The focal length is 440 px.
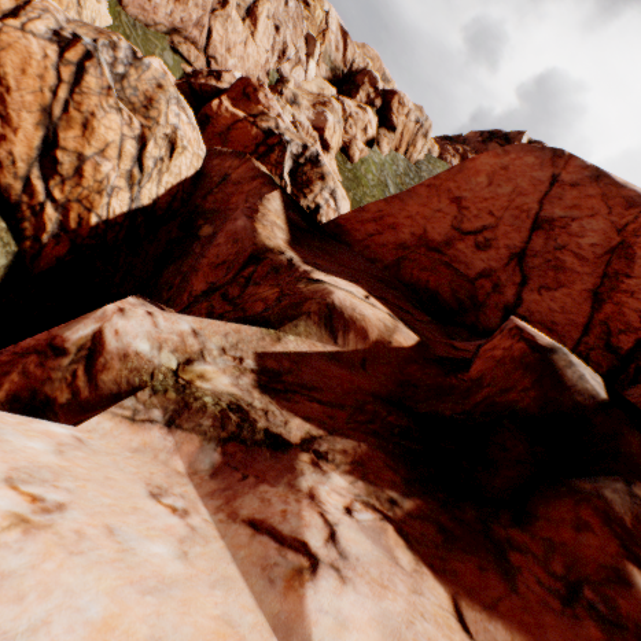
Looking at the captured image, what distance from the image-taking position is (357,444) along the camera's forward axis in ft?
28.7

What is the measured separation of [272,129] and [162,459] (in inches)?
881

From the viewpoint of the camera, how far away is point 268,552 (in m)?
5.71

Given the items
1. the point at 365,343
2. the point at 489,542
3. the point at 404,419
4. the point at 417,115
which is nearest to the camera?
the point at 489,542

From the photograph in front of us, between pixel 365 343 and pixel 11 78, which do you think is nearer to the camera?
pixel 365 343

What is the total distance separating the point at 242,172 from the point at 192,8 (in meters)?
14.3

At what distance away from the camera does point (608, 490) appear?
26.1ft

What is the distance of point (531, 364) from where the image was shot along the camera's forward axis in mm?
10350

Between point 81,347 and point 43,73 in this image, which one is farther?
point 43,73

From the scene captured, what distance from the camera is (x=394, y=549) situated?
6.66 metres

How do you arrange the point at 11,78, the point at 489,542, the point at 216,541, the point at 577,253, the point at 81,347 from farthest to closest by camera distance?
the point at 577,253, the point at 11,78, the point at 81,347, the point at 489,542, the point at 216,541

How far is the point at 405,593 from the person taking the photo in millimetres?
5931

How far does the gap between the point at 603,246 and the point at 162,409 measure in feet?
61.8

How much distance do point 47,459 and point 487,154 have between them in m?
24.0

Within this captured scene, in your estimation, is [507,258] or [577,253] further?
[507,258]

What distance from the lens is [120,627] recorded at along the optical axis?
3515 mm

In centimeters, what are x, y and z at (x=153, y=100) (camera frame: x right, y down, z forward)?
(-714, -935, 1762)

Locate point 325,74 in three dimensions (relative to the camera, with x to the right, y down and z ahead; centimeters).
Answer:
(51, -2859, 4992)

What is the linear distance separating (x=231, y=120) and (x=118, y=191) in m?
10.8

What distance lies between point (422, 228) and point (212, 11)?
21783mm

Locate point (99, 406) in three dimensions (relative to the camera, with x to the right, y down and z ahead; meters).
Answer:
(-4.21, 1.63, 8.04)

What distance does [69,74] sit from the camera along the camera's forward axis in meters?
15.1

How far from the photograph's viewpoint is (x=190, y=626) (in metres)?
3.93
